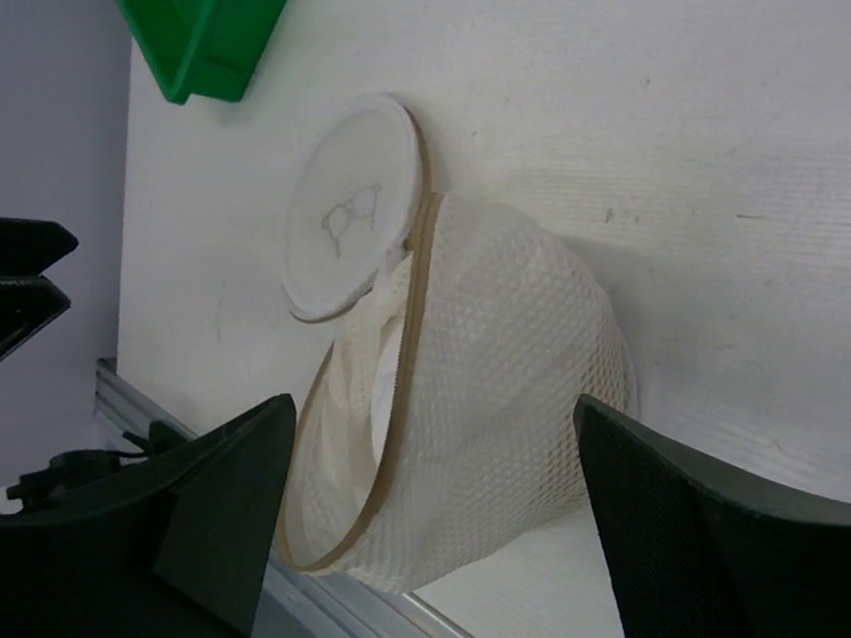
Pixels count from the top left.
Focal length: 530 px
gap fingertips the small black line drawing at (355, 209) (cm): 26.5
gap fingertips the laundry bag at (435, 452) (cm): 4.7
